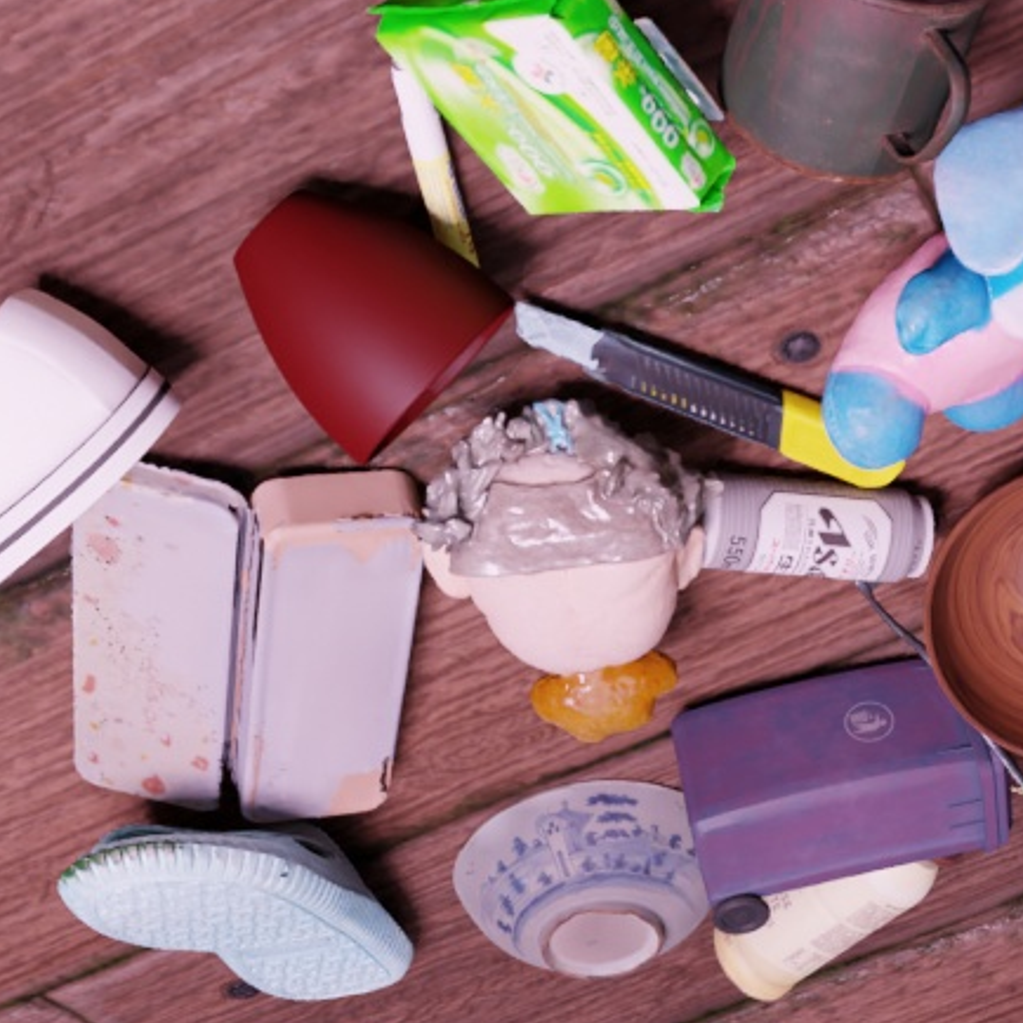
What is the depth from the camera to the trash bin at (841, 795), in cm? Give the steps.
Edge pixels: (694, 846), (995, 749)
Physical size parallel to the image plane: about 15.9 cm
Size in the image = sqrt((995 - 694)^2 + (846 - 749)^2) = 316 px
Focal length: about 2160 px
Distance = focal length * physical size / size in the image = 2160 * 15.9 / 316 = 108.7 cm
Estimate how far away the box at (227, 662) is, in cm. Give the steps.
Edge pixels: (271, 479), (271, 819)
Physical size parallel to the image plane: about 15.6 cm
Size in the image = 819 - 479 = 340 px
Distance = focal length * physical size / size in the image = 2160 * 15.6 / 340 = 99.1 cm
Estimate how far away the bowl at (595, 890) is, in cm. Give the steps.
Edge pixels: (452, 877), (702, 877)
Physical size parallel to the image plane: about 13.5 cm
Size in the image = 702 - 452 = 250 px
Distance = focal length * physical size / size in the image = 2160 * 13.5 / 250 = 116.6 cm
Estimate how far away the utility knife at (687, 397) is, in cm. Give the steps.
Edge pixels: (513, 311), (902, 470)
Physical size parallel to the image plane: about 18.0 cm
Size in the image = sqrt((902 - 513)^2 + (470 - 311)^2) = 420 px
Distance = focal length * physical size / size in the image = 2160 * 18.0 / 420 = 92.6 cm
